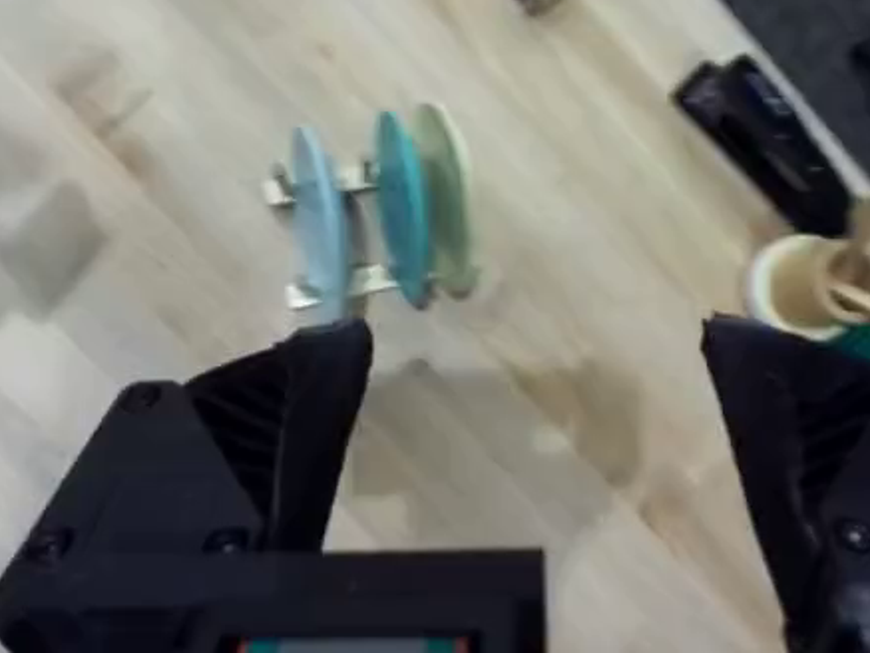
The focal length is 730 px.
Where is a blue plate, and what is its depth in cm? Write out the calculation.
Location: (401, 182)
Edges: (393, 113), (413, 303)
Span in the image = sqrt((413 - 393)^2 + (303 - 113)^2) = 191 px
Actual span ≈ 11.1 cm
Distance = focal length * actual span / span in the image = 730 * 11.1 / 191 = 42.4 cm
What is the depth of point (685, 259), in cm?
53.7
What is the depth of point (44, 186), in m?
0.450
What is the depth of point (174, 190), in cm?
46.6
